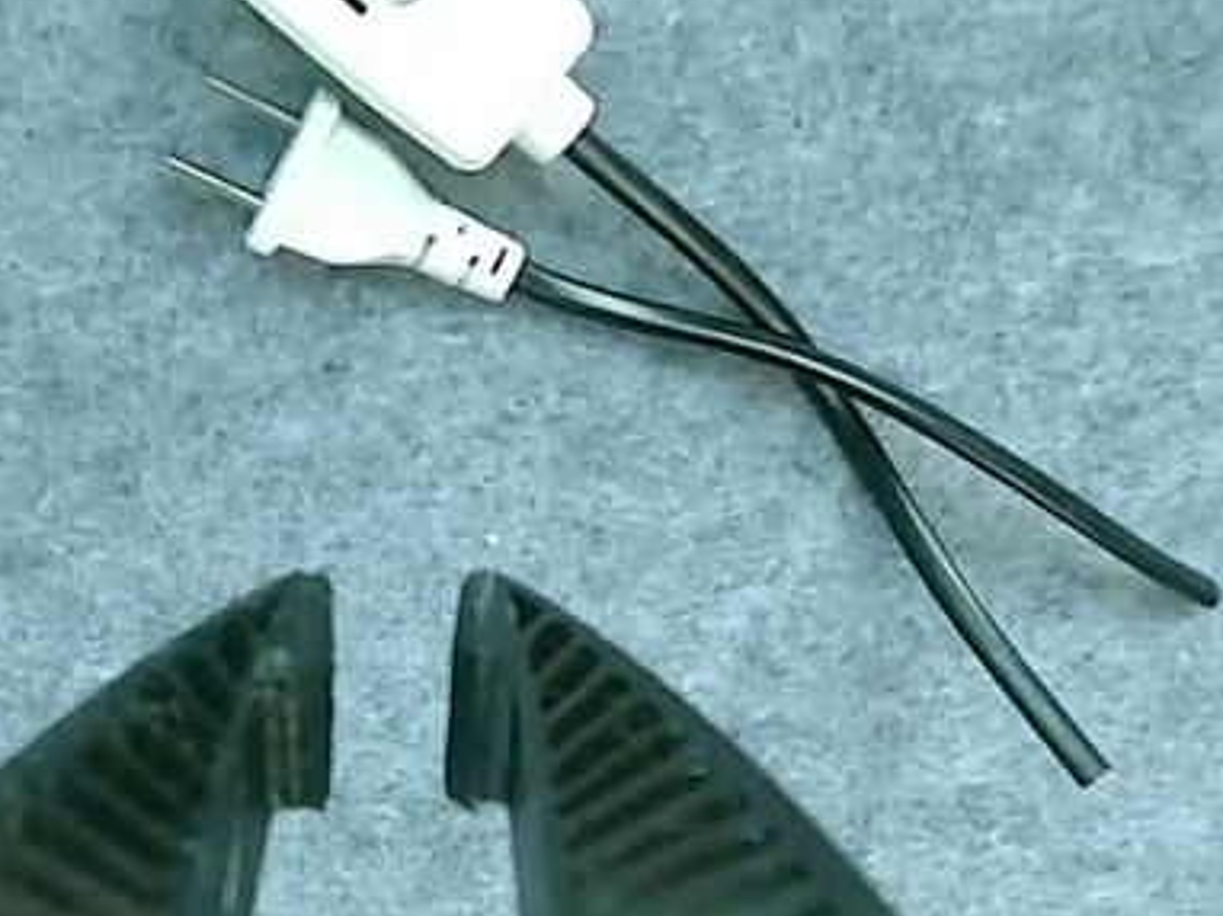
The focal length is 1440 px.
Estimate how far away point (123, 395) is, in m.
0.218
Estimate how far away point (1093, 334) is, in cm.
22.8
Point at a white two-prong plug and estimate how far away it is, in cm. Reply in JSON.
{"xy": [347, 206], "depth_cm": 20.3}
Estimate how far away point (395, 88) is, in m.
0.192
